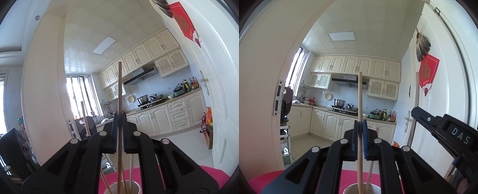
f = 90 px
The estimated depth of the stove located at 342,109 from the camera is 7 feet.
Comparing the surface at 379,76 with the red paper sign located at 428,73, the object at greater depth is the surface at 379,76.
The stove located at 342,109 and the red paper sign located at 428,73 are 6 feet apart.
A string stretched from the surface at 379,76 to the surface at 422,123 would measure 7 feet.
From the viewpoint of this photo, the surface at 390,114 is 7 feet away.
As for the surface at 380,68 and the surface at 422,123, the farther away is the surface at 380,68.
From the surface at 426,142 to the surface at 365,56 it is 8 feet.
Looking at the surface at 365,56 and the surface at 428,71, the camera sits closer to the surface at 428,71.
